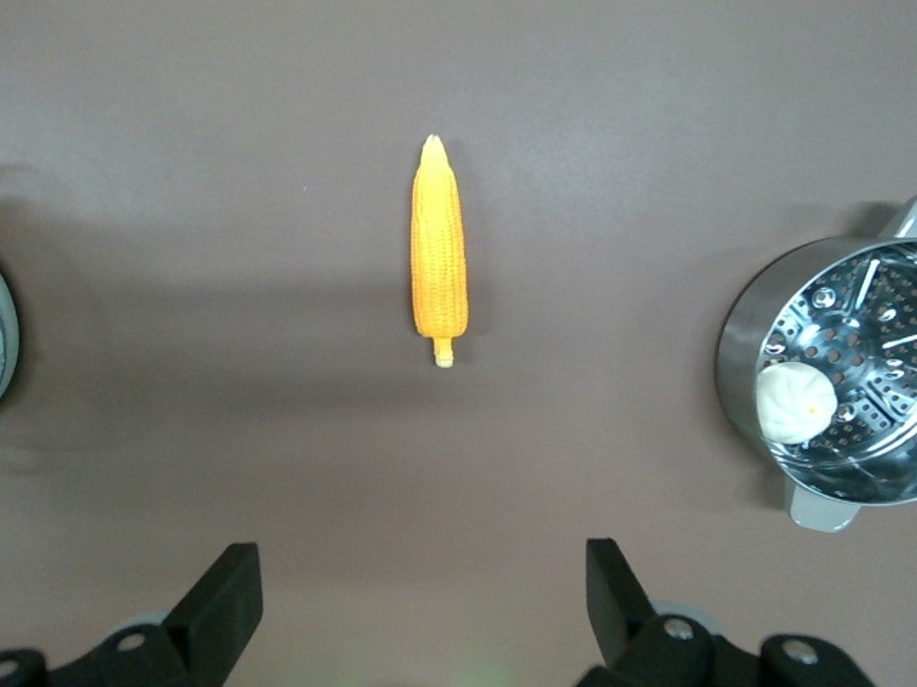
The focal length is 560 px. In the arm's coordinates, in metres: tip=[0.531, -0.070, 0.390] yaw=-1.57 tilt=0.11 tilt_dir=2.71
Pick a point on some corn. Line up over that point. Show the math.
Corn: pixel (442, 256)
Going straight down, the gripper lands at: (464, 327)
Gap right in the picture ≈ -0.018 m
Gap up in the picture ≈ 0.065 m
Picture right, in the arm's axes = (cos(yaw), sin(yaw)) = (cos(-1.57), sin(-1.57)) = (0.001, -1.000)
Picture up, in the arm's axes = (-sin(yaw), cos(yaw)) = (1.000, 0.001)
Move = gap right × picture right + gap up × picture up = -0.018 × (0.001, -1.000) + 0.065 × (1.000, 0.001) = (0.065, 0.018) m
New position = tip + move = (0.531, -0.070) + (0.065, 0.018) = (0.596, -0.052) m
Distance to move = √(0.065² + 0.018²) = 0.067 m
Lined up before the move (within 0.02 m)? 0.067 ≥ 0.02, so no
